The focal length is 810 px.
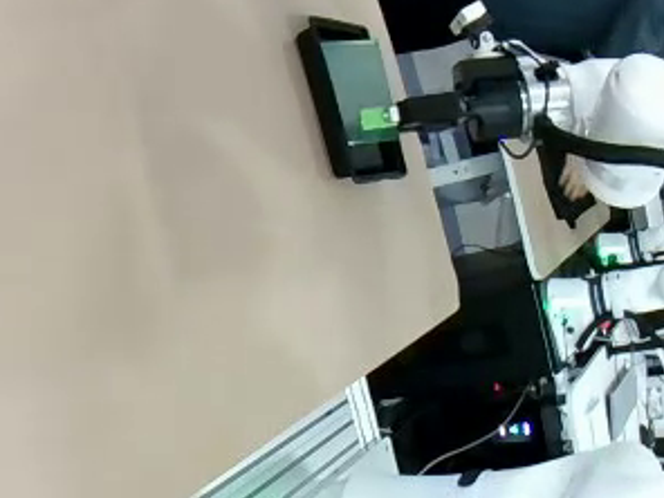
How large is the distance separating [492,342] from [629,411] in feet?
2.406

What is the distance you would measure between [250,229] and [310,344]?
0.128 meters

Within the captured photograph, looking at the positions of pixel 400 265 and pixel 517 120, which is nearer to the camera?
pixel 517 120

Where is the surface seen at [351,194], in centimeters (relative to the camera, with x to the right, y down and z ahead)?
(2.1, -6.1, 89.9)

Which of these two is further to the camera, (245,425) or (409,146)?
(409,146)

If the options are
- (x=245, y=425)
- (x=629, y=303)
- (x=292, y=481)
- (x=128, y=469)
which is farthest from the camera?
(x=629, y=303)

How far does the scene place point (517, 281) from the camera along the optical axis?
6.520ft

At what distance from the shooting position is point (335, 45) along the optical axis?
91.9 cm

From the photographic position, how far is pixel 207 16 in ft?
2.420

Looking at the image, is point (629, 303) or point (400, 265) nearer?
point (400, 265)

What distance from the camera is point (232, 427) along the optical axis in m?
0.638

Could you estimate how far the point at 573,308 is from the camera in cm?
201.7

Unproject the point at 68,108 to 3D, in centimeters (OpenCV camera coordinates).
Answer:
(-18.6, -10.4, 55.8)

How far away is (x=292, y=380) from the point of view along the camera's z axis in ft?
2.387

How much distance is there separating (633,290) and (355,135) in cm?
127.6

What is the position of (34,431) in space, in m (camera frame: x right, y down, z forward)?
(-0.184, 0.110, 0.471)

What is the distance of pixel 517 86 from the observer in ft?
2.777

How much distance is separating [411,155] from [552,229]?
1176mm

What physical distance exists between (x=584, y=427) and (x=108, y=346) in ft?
5.631

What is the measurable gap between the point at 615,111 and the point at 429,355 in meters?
1.506

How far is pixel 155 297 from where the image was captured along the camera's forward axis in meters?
0.597

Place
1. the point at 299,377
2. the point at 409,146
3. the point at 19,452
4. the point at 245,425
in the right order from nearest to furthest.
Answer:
1. the point at 19,452
2. the point at 245,425
3. the point at 299,377
4. the point at 409,146

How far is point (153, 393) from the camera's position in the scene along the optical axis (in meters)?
0.570
